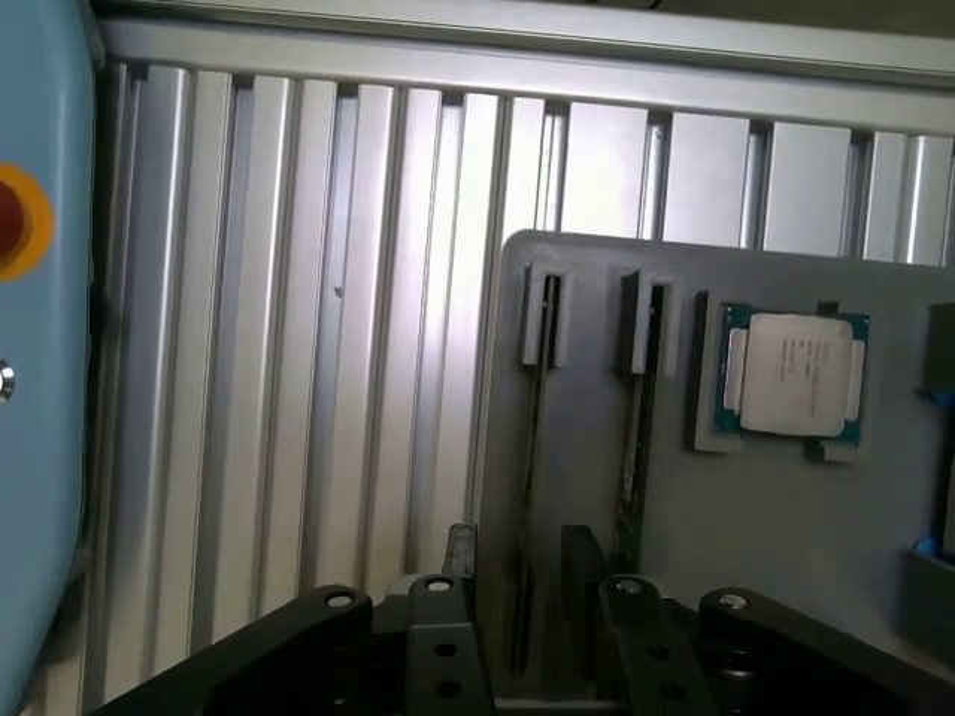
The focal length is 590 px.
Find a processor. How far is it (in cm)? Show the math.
Location: (791, 372)
Opposite edges: (720, 367), (862, 381)
Size in pixels = √((862 - 720)² + (381 - 367)²) = 143 px
Real size ≈ 5.2 cm
Distance from the camera = focal length · real size / size in pixels = 590 · 5.2 / 143 = 21.5 cm
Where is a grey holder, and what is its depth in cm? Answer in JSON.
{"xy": [776, 575], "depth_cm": 22.0}
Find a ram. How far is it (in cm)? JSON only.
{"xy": [531, 448], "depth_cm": 21.7}
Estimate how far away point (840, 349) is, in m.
0.206
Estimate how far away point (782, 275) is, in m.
0.219
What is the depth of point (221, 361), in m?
0.225
